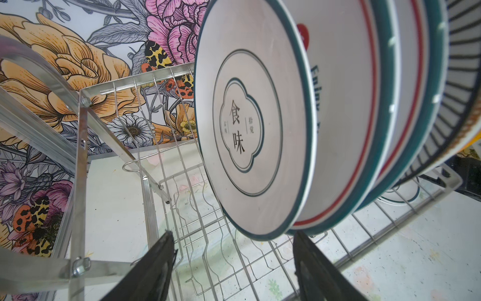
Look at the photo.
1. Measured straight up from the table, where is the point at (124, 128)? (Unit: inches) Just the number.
2.8
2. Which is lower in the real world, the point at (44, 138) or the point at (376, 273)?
point at (376, 273)
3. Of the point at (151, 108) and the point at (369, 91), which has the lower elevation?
point at (151, 108)
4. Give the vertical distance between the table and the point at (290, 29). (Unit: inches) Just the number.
16.9
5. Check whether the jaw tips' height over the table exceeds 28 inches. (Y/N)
N
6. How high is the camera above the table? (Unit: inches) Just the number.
18.2
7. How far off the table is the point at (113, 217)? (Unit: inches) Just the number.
0.0
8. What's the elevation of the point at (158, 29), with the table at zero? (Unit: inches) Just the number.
12.2
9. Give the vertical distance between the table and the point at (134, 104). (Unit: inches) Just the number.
5.8
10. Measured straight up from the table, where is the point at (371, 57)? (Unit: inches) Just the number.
16.9
